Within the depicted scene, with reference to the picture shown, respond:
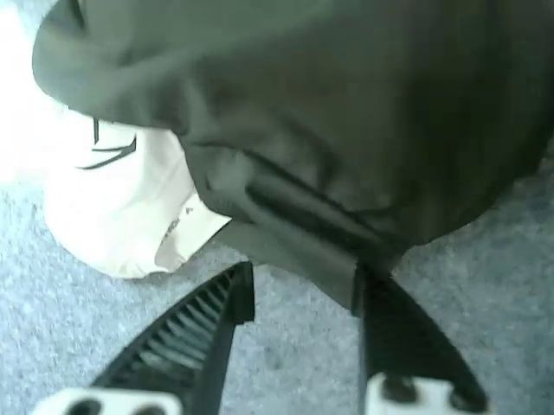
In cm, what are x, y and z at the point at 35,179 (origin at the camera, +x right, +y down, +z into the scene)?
(-13.7, -1.5, 23.3)

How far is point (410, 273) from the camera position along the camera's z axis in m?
0.195

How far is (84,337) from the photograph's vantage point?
24.7 cm

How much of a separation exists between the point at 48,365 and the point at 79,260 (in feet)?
0.262

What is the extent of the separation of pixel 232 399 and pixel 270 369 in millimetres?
32

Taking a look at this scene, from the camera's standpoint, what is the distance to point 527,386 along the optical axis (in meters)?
0.192

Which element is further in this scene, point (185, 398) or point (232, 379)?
point (232, 379)

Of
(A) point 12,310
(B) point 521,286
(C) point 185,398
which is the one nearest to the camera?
(C) point 185,398

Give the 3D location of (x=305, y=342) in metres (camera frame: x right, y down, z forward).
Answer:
(0.020, 0.075, 0.214)

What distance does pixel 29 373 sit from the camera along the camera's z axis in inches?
10.28

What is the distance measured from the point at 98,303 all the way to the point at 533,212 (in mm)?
238

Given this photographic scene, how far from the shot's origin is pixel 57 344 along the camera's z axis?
25.2cm

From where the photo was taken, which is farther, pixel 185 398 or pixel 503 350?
pixel 503 350

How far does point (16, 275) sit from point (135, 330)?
0.086 metres

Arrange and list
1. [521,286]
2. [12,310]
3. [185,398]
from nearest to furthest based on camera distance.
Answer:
1. [185,398]
2. [521,286]
3. [12,310]

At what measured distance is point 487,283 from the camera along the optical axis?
18.8 centimetres

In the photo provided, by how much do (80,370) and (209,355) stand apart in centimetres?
20.6

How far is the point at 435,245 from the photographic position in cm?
19.0

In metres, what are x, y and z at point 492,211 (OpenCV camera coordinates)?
(0.103, 0.003, 0.182)

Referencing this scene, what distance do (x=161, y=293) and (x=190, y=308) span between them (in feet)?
0.427

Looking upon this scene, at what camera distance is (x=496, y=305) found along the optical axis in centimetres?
18.9

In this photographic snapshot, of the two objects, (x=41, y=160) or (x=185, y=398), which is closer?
(x=185, y=398)

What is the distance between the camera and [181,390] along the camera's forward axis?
0.080 metres
